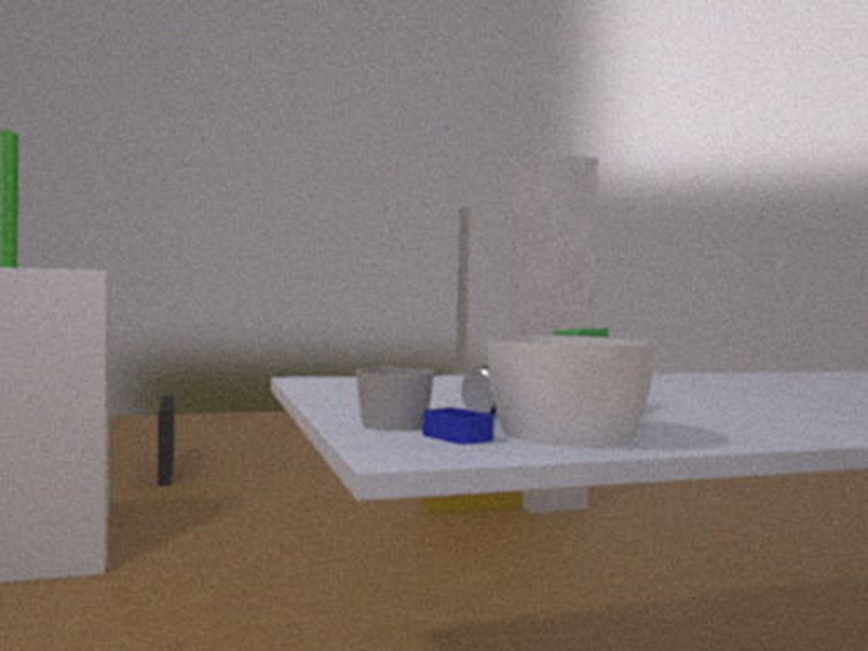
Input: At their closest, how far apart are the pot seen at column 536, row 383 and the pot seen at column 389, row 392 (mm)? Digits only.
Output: 75
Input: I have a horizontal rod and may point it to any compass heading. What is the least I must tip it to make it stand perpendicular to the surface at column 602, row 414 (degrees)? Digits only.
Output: 14
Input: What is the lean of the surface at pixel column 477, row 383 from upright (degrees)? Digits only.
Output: 0
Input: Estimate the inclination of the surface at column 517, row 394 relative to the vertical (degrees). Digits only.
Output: 11
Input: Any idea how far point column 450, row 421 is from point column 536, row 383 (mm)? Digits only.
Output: 115
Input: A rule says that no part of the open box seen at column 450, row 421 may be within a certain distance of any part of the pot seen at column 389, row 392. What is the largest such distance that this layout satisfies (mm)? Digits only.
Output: 24
